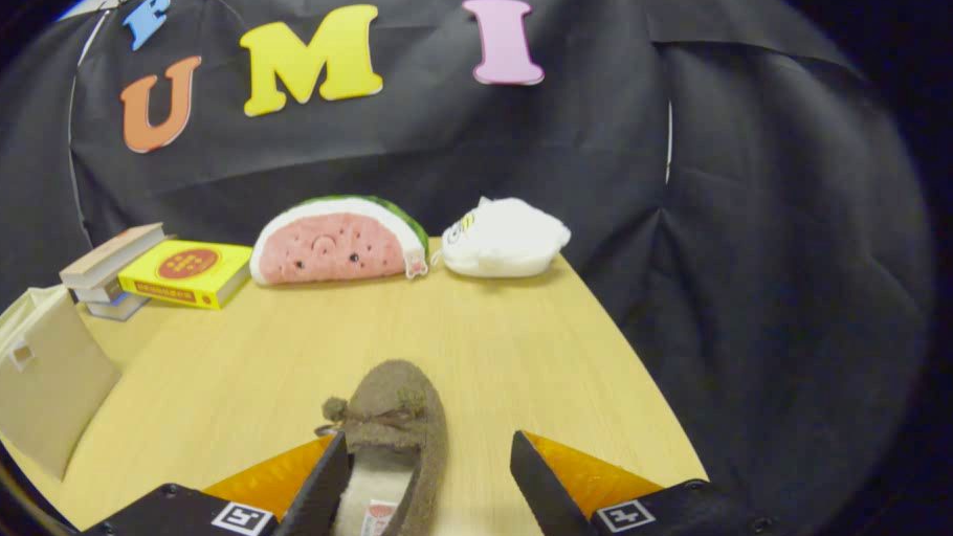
Input: Looking at this picture, how long is the white plush located at (505,241)? Report lengths in metres. Format: JSON
Output: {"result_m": 0.200}
Input: Could you tell me how far apart the white plush located at (505,241) and the watermelon-slice plush located at (347,236) really are? Report lengths in metres. Format: JSON
Output: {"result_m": 0.240}
Input: Depth reading at the watermelon-slice plush located at (347,236)? Report lengths in metres. Format: JSON
Output: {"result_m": 0.505}
Input: What is the distance between the camera and the white plush located at (505,241)? Report lengths in metres. Format: JSON
Output: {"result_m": 0.485}
